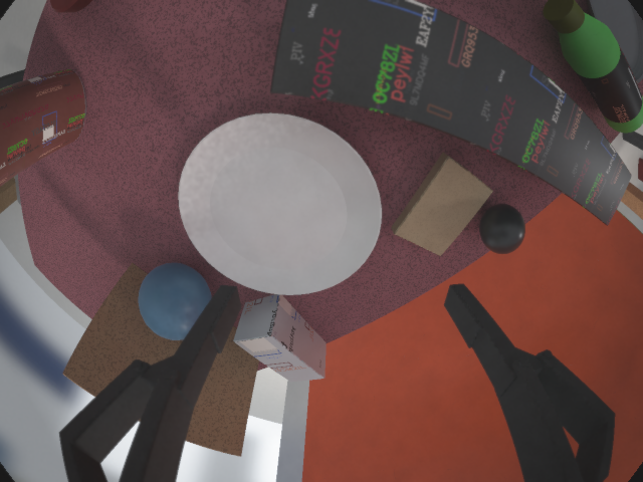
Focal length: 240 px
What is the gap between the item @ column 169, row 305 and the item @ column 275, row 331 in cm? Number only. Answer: 2.9
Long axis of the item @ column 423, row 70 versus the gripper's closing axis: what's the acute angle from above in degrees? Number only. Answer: 11
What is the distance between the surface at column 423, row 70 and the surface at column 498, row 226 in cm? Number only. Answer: 12.9
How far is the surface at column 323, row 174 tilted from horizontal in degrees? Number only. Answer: 1
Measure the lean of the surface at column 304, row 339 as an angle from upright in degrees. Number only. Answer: 0
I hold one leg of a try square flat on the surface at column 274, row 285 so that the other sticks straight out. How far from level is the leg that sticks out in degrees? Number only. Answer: 67
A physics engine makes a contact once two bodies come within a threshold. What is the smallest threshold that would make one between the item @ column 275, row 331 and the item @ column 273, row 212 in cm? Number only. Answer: 1.0
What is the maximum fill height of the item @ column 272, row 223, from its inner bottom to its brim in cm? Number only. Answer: 0.9
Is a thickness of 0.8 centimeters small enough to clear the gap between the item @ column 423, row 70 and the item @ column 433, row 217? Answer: Yes.
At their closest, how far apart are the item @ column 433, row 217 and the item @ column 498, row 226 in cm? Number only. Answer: 0.7
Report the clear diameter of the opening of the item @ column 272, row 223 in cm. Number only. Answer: 15.1
